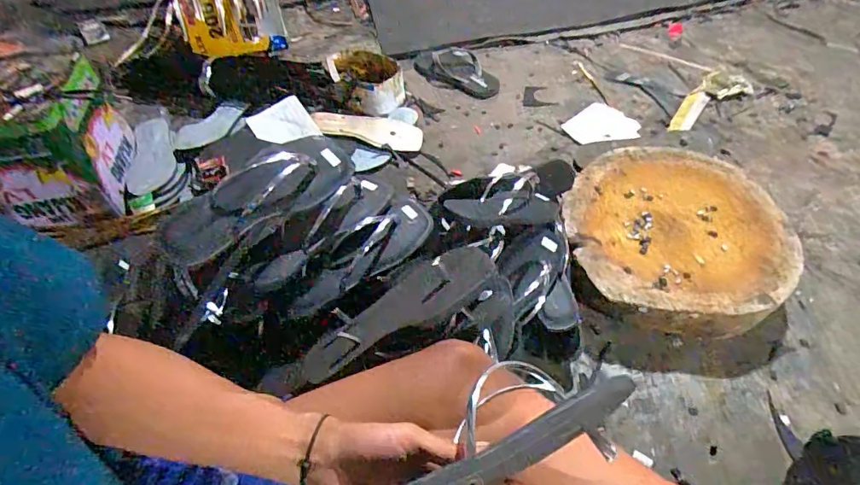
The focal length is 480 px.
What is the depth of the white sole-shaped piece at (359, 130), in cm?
107.5
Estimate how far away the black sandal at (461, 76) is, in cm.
125.0
